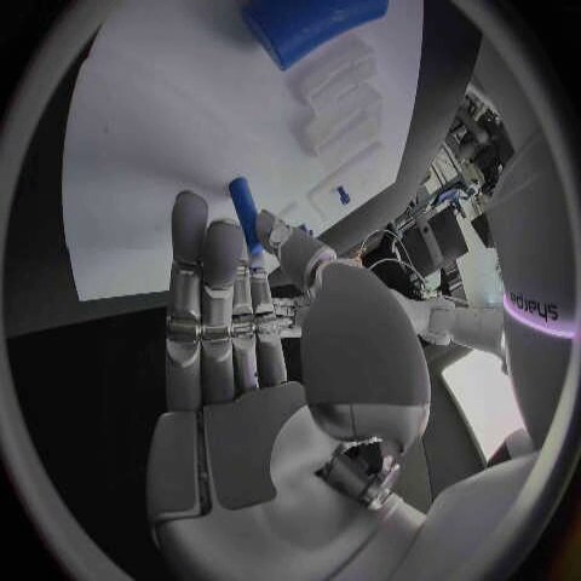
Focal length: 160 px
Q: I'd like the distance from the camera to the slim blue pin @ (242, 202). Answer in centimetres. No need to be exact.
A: about 12 cm
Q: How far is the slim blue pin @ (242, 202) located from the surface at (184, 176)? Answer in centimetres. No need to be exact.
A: about 5 cm
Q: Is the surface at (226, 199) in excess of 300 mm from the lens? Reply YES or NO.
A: NO
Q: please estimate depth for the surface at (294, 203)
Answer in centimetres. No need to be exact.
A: about 20 cm
